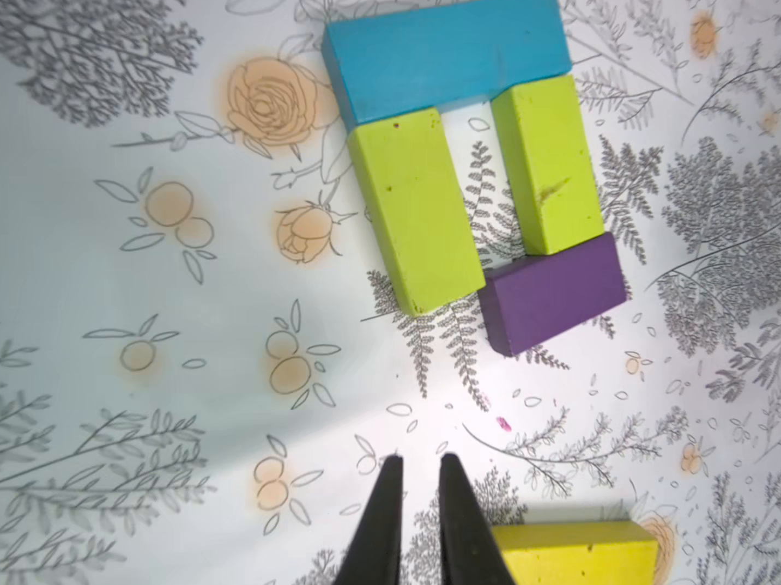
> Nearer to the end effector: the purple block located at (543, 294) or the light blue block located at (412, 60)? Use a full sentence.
Between the light blue block located at (412, 60) and the purple block located at (543, 294), the closer to the fingers is the purple block.
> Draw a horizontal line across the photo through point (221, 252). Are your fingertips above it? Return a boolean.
False.
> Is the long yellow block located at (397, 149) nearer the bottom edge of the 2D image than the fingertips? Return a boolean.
False.
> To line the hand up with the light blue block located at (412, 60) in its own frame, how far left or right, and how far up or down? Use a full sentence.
To center the light blue block located at (412, 60) on the tool axis, the gripper moves 0.1 cm left and 8.9 cm up.
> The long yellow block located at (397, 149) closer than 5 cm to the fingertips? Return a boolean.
False
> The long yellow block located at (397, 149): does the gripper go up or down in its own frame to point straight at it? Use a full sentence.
To aim directly at the long yellow block located at (397, 149), the end effector must shift, in its own frame, up.
